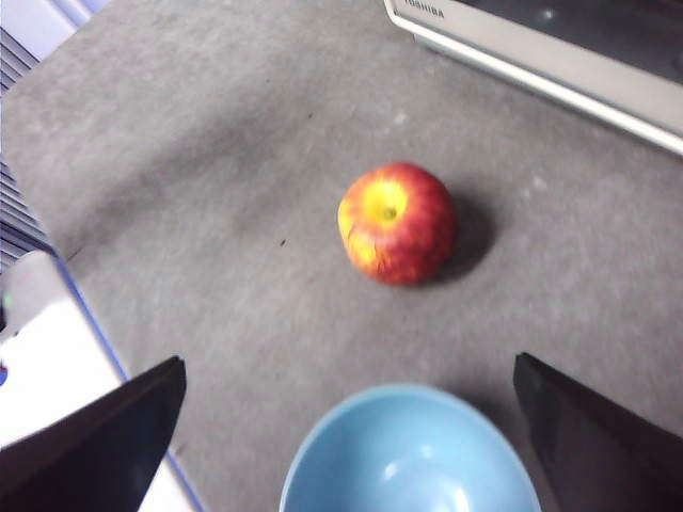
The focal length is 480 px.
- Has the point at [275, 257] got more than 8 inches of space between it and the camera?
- Yes
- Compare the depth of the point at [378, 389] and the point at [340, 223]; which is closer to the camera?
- Out of the point at [378, 389] and the point at [340, 223], closest to the camera is the point at [378, 389].
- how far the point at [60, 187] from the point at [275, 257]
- Measured in 3D, the distance from the point at [60, 187] to the point at [275, 257] is 11.1 inches.
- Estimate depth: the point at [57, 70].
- From the viewpoint of this photo, the point at [57, 70] is 23.9 inches away.
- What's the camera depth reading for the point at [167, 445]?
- In camera coordinates, the point at [167, 445] has a depth of 4.4 inches.
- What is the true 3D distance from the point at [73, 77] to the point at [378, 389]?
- The Euclidean distance from the point at [73, 77] to the point at [378, 389] measures 22.3 inches.
